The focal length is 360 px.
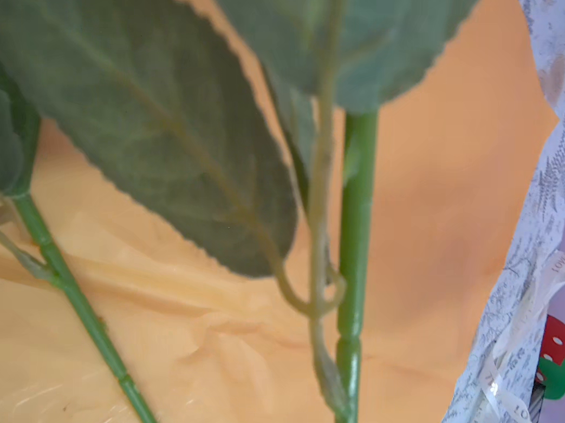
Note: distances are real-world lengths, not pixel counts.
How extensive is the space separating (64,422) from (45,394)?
0.045 feet

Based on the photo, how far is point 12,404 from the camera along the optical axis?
0.443ft

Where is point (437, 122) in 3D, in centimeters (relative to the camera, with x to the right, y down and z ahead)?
(10.6, -5.6, 24.3)

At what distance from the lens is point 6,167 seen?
0.403ft

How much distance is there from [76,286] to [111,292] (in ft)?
0.037

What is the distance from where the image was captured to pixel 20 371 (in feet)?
0.442

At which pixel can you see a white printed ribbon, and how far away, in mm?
(498,417), 370 mm

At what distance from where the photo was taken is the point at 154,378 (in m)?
0.161

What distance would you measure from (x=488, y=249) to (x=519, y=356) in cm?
23.8

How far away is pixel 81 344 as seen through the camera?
0.144 m

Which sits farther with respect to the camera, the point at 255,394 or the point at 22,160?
the point at 255,394

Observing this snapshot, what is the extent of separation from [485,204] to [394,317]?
13.6 cm

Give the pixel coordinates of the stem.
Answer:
(354,265)

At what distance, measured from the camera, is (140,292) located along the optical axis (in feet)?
0.502

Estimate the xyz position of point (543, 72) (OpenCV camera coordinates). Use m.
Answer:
(0.242, -0.121, 0.321)

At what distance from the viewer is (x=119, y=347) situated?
0.151m

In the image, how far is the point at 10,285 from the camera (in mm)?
131

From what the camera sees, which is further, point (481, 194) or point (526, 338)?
point (526, 338)

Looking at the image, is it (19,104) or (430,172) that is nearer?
(19,104)
